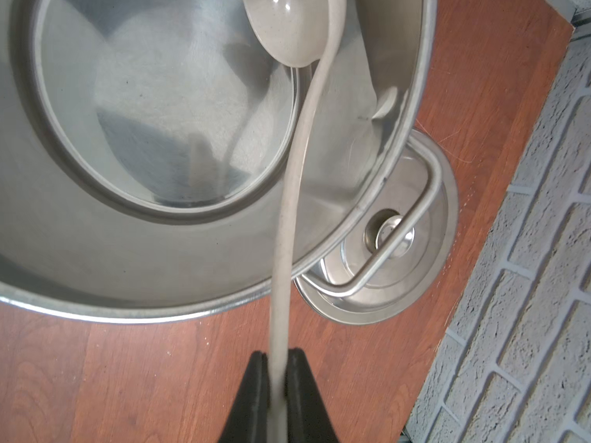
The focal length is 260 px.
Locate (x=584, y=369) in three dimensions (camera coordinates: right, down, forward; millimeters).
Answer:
(360, 173, 349)

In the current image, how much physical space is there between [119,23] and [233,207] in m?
0.180

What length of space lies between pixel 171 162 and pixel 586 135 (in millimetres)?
563

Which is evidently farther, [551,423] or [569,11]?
[569,11]

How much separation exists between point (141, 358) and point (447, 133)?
1.568 feet

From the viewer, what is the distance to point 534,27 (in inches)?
14.93

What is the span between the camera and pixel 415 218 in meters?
0.151

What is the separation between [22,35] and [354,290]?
310 millimetres

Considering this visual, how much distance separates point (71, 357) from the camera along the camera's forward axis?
277 mm

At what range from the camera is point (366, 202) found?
14.8cm

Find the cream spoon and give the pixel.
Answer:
(295, 162)

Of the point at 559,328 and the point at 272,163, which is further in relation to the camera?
the point at 559,328

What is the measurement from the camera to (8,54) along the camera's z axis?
191 millimetres

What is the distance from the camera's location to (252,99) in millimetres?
268

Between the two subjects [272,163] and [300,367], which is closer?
[300,367]

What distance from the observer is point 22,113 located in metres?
0.199

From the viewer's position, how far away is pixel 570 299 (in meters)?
0.373

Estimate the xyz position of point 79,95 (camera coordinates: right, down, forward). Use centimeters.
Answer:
(-19.0, -10.3, 22.0)
